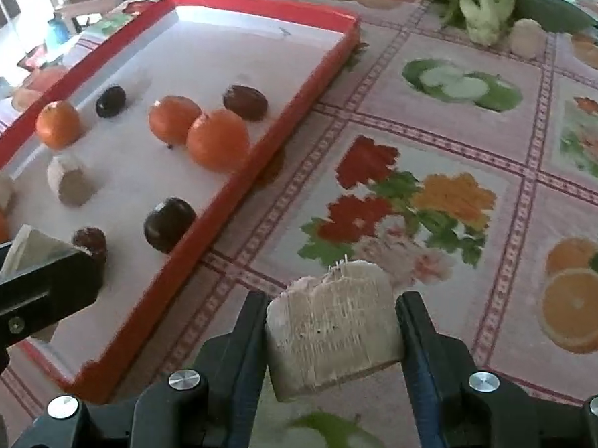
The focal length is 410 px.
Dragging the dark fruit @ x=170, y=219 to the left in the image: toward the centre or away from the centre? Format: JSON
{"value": "away from the centre"}
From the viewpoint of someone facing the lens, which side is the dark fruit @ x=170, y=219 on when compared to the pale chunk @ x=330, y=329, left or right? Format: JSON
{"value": "right"}
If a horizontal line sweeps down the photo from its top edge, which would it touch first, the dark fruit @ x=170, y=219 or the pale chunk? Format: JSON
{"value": "the dark fruit"}
